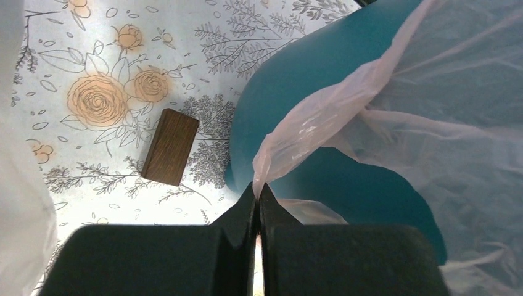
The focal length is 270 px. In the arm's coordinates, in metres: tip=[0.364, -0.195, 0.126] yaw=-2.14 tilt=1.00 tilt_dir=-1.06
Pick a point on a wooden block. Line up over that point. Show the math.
Wooden block: at (169, 150)
Spot straight below the gripper: (186, 167)
Offset right in the image ≈ -0.020 m
Offset up in the image ≈ 0.016 m
Image right, in the arm's axes = (cos(yaw), sin(yaw)) = (cos(-2.14), sin(-2.14)) = (-0.539, -0.842)
Image up, in the arm's axes = (-sin(yaw), cos(yaw)) = (0.842, -0.539)
Move = offset right × image right + offset up × image up = -0.020 × (-0.539, -0.842) + 0.016 × (0.842, -0.539) = (0.024, 0.008) m
Target = tip + move = (0.364, -0.195) + (0.024, 0.008) = (0.388, -0.187) m
Length of the move = √(0.024² + 0.008²) = 0.025 m
Lined up to begin with (within 0.02 m)? 0.025 ≥ 0.02, so no
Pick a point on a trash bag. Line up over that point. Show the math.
Trash bag: at (420, 115)
Spot straight below the gripper: (186, 167)
Offset right in the image ≈ 0.063 m
Offset up in the image ≈ 0.038 m
Image right, in the arm's axes = (cos(yaw), sin(yaw)) = (cos(-2.14), sin(-2.14)) = (-0.539, -0.842)
Image up, in the arm's axes = (-sin(yaw), cos(yaw)) = (0.842, -0.539)
Move = offset right × image right + offset up × image up = 0.063 × (-0.539, -0.842) + 0.038 × (0.842, -0.539) = (-0.002, -0.074) m
Target = tip + move = (0.364, -0.195) + (-0.002, -0.074) = (0.362, -0.269) m
Length of the move = √((-0.002)² + (-0.074)²) = 0.074 m
Lined up to begin with (within 0.02 m)? 0.074 ≥ 0.02, so no
